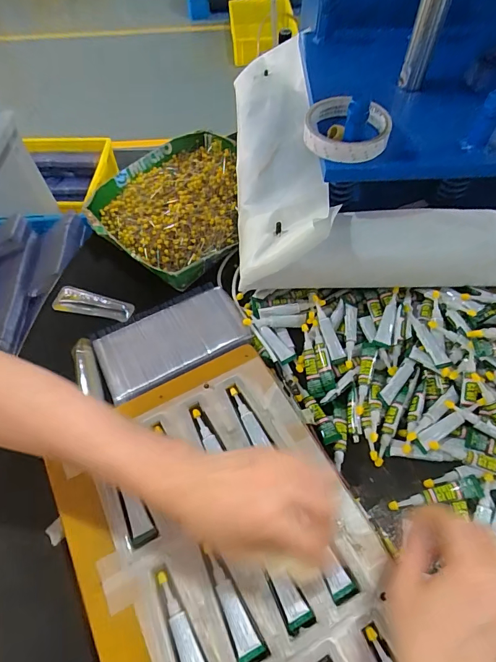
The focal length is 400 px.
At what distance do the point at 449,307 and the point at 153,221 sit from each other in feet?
1.250

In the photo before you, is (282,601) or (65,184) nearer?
(282,601)

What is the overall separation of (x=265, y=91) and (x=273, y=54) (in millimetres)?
75

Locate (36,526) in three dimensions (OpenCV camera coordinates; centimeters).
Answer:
(-19.9, 18.4, 37.7)

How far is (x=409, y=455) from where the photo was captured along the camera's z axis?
39.9 centimetres

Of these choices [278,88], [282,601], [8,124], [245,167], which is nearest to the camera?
[282,601]

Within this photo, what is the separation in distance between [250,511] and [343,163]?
34.4 cm

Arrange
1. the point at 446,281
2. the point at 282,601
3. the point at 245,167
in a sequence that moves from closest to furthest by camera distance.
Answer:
the point at 282,601
the point at 446,281
the point at 245,167

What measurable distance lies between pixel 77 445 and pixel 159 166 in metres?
0.454

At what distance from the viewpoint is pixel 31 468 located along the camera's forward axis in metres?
0.383

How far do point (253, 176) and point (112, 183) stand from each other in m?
0.210

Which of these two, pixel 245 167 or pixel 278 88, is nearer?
pixel 245 167

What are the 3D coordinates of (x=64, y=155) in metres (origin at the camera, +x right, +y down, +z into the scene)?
(-0.710, -0.676, 1.544)

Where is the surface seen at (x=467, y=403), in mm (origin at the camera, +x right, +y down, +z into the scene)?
(225, 74, 411)

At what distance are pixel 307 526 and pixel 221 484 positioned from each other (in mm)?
64

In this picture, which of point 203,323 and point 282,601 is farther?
point 203,323

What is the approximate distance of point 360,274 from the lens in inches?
18.35

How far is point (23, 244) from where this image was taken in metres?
0.759

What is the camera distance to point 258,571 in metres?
0.322

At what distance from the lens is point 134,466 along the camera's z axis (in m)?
0.283

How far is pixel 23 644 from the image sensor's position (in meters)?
0.345

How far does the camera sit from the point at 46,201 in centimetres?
123.9

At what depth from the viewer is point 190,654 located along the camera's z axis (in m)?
0.294
